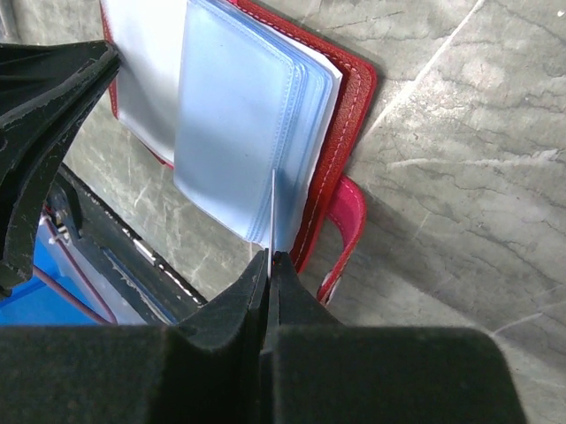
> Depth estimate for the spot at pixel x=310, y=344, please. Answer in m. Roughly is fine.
0.03 metres
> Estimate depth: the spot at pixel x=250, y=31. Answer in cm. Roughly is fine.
13 centimetres
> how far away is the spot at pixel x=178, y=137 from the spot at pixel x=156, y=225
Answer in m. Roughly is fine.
0.12 metres
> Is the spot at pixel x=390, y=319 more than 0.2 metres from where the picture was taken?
nope
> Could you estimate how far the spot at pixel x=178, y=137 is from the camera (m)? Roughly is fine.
0.18 metres
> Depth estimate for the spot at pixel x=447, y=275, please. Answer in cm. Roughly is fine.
13 centimetres
